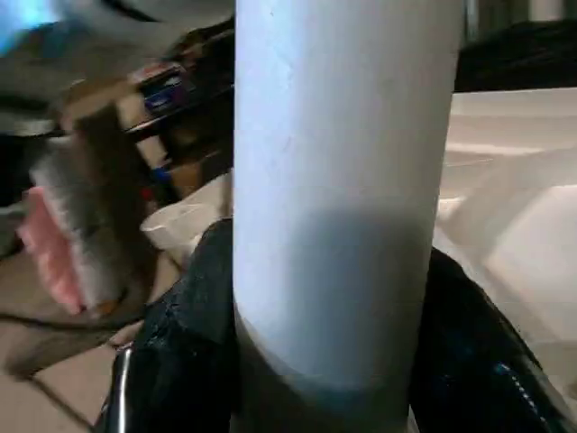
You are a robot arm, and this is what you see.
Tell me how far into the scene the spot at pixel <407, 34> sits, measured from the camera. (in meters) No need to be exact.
~0.05 m
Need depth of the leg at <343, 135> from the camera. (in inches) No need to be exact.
~2 in
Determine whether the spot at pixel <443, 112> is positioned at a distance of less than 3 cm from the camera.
No
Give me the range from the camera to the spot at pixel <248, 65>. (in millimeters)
~62 mm
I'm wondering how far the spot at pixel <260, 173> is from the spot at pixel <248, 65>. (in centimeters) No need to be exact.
~2 cm
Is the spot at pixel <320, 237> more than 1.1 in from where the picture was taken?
Yes
